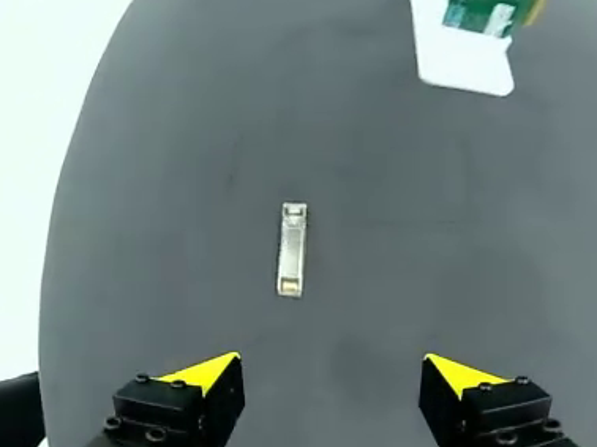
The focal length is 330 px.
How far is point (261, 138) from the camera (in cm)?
22.7
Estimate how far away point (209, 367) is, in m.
0.10
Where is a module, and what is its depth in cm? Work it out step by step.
Location: (289, 250)
Edges: (289, 296), (296, 203)
Span in the image = √((296 − 289)² + (296 − 203)²) = 93 px
Actual span ≈ 5.8 cm
Depth = focal length × actual span / span in the image = 330 × 5.8 / 93 = 20.6 cm
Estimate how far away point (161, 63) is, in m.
0.25
